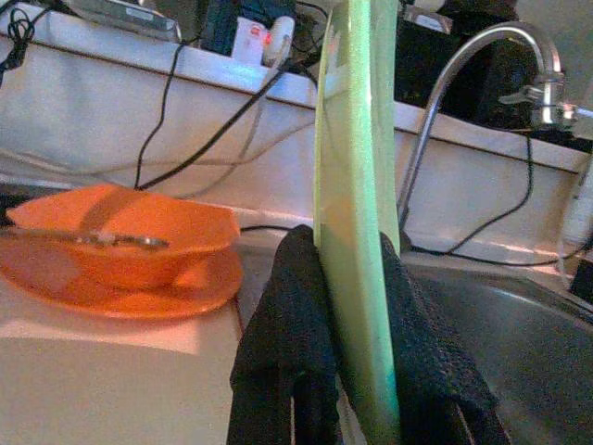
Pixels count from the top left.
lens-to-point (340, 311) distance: 68 mm
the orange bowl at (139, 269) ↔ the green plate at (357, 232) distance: 286 mm
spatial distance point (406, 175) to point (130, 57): 402 mm
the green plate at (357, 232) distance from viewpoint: 62 mm
